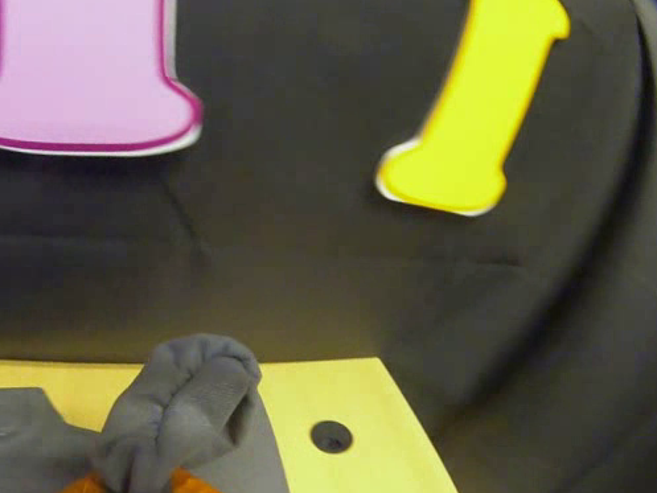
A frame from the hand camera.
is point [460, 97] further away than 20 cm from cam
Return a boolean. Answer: true
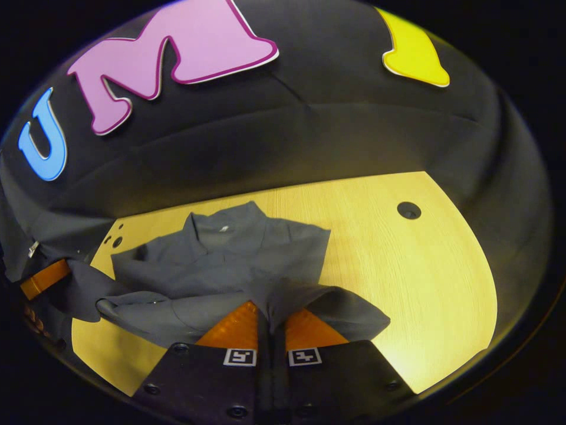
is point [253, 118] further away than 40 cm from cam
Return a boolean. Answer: false
